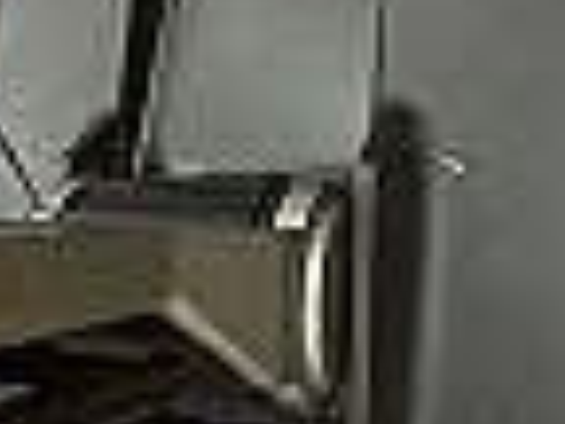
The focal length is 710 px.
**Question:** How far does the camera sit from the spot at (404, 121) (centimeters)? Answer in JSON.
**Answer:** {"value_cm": 41.9}

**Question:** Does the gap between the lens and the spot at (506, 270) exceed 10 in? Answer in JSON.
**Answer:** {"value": true}

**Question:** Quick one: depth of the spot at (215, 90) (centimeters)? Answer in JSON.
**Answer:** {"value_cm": 51.6}

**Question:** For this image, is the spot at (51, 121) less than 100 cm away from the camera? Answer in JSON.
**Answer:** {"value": true}

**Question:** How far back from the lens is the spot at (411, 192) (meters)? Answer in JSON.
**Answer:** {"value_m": 0.408}

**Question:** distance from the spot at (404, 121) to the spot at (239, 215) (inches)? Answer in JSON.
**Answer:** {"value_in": 5.0}

